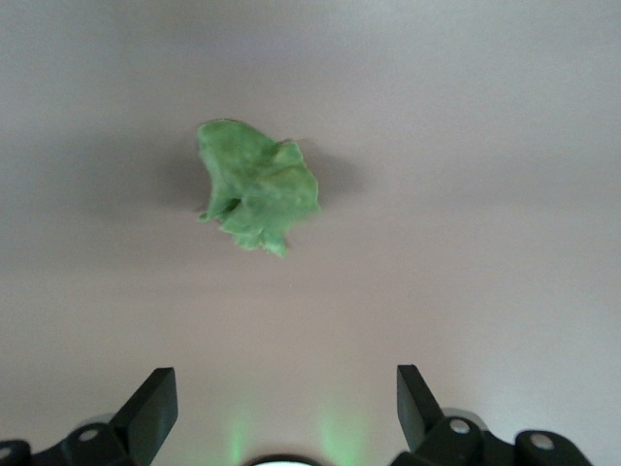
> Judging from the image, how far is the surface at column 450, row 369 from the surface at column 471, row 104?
314 mm
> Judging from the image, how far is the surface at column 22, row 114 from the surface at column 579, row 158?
421 mm
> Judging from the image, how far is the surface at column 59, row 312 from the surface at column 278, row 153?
284 mm
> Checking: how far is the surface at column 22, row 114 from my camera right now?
264 mm
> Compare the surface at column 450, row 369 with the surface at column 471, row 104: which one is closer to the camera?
the surface at column 471, row 104
